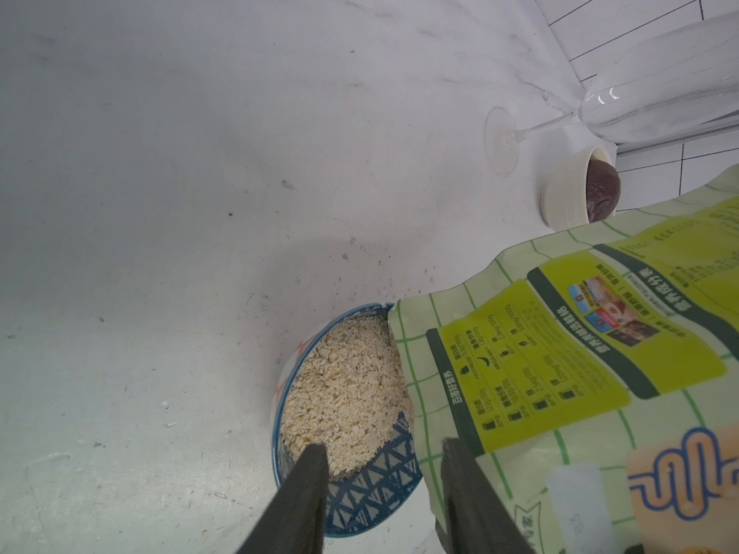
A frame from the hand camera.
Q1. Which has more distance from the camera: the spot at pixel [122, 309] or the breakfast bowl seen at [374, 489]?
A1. The breakfast bowl seen at [374, 489].

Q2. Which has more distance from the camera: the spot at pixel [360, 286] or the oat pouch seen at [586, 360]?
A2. The spot at pixel [360, 286].

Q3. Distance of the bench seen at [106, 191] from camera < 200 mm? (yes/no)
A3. Yes.

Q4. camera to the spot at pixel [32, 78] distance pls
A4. Approx. 125 mm.

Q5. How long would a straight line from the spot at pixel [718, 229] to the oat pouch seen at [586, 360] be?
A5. Approx. 95 mm.

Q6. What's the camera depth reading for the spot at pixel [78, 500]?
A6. Approx. 138 mm.

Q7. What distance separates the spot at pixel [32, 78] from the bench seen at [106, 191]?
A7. Approx. 45 mm.

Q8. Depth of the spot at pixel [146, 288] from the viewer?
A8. Approx. 151 mm.

